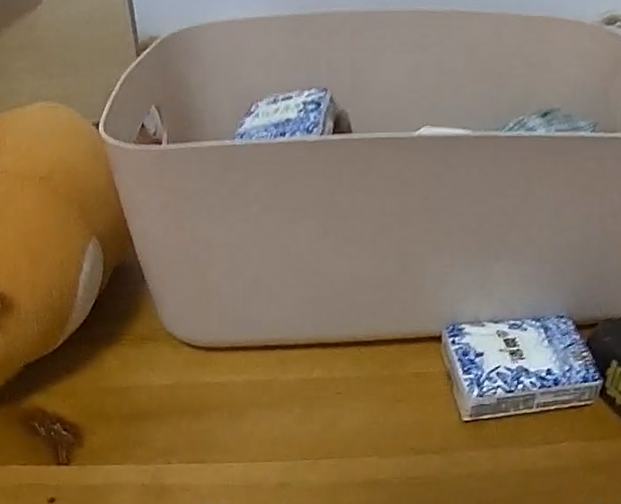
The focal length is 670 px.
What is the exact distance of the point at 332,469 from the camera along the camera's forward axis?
26.5 cm

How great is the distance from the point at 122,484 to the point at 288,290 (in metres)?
0.11

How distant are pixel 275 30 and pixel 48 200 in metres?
0.20

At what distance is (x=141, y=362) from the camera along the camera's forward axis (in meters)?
0.33

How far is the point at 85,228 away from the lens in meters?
0.31

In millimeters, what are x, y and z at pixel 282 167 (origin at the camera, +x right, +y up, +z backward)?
(-11, 32, -255)

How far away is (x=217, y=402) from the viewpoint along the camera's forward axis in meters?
0.30

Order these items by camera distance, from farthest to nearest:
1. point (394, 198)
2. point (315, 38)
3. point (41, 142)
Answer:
point (315, 38)
point (41, 142)
point (394, 198)

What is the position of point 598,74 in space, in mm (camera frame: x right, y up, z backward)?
(185, 124, -407)

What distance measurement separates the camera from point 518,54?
42.4cm

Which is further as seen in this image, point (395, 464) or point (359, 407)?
point (359, 407)

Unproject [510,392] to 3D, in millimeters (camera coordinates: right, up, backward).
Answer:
(84, -58, -269)

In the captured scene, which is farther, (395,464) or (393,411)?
(393,411)

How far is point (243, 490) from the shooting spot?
259 mm

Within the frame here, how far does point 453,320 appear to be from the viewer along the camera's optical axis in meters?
0.31

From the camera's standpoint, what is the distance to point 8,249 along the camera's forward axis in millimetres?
276

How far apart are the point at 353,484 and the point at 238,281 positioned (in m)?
0.10

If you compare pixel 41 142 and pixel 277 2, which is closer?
pixel 41 142

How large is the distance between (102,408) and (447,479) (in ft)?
0.53

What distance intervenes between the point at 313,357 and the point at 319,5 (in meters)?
0.37

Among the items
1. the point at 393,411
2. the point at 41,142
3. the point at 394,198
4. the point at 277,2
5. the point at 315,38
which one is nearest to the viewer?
the point at 394,198

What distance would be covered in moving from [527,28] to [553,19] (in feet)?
0.06

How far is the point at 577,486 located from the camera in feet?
0.81
